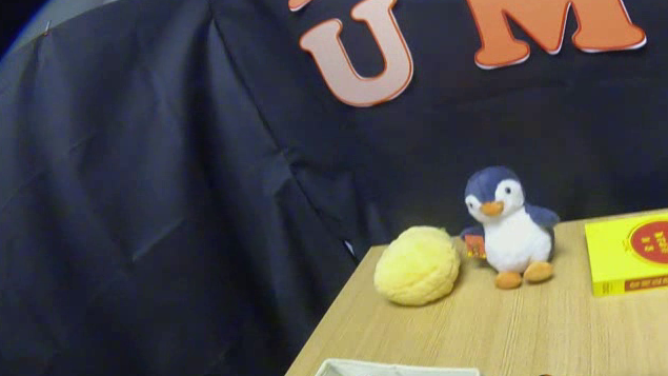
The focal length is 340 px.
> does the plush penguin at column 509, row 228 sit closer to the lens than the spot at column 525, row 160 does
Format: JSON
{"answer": true}
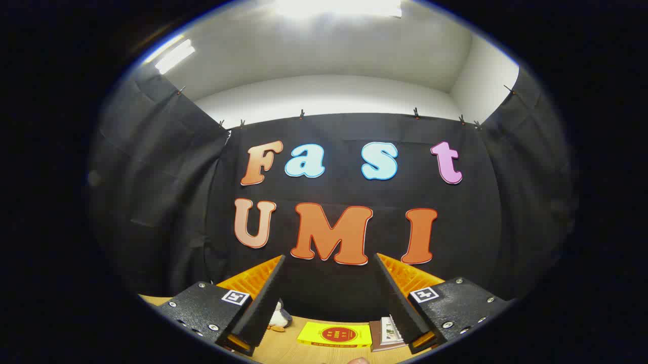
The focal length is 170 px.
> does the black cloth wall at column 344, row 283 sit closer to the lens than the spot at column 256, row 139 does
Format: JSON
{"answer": true}
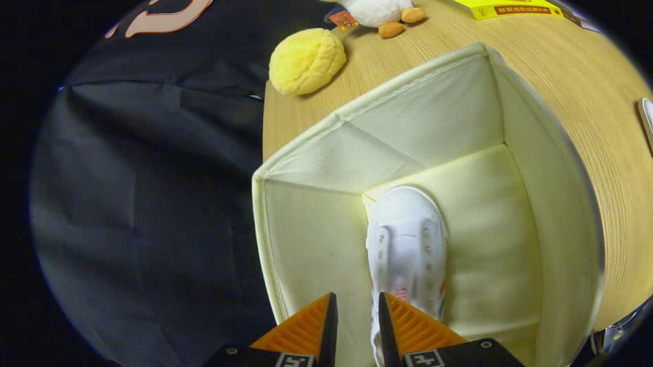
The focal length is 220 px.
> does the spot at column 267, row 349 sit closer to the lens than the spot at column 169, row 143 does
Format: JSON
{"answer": true}
